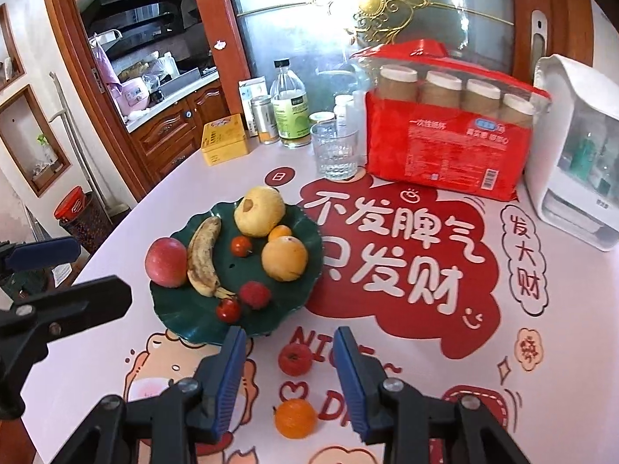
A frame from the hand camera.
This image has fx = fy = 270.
### Scanning the image column by column from right to left, which do you reach first, the small red fruit located at (296, 357) or the small red apple located at (167, 257)?
the small red fruit

### Cutting away the image from the top down, is the small red apple located at (167, 257) gone before the small red fruit located at (296, 357)?
yes

### Scanning the image like a line of Arabic text, which would you come to first, the small red fruit located at (296, 357) or the small red apple located at (167, 257)?
the small red fruit

### If this scene were split into depth-ordered layers for compositing, would the layer for the small red apple located at (167, 257) sit below the layer for the small orange fruit located at (294, 418)?
yes

